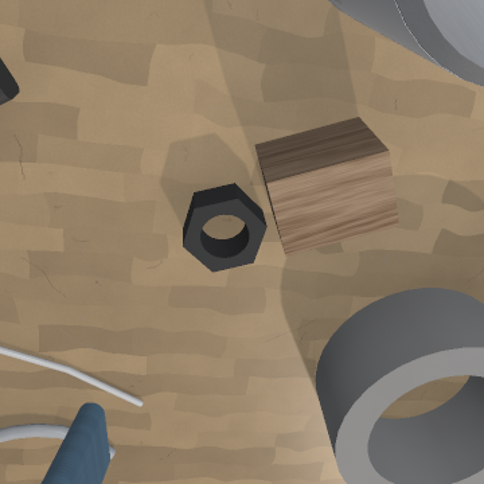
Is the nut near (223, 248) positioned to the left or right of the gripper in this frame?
Measured against the claw, the nut near (223, 248) lies left.
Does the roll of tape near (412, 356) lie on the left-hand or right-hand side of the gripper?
Compared with the jaws, the roll of tape near (412, 356) is off to the right.
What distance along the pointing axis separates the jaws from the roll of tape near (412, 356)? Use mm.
Depth-wise, along the approach, the roll of tape near (412, 356) lies in front of the fingers by 136 millimeters.
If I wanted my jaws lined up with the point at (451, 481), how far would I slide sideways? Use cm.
The lateral offset of the point at (451, 481) from the gripper fingertips is 6.8 centimeters right.
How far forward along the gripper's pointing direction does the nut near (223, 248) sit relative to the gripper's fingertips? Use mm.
For the fingertips to be even with the nut near (223, 248), the arm must advance 156 millimeters.
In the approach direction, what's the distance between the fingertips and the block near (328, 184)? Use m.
To be level with the block near (328, 184), the gripper must still advance 0.122 meters.
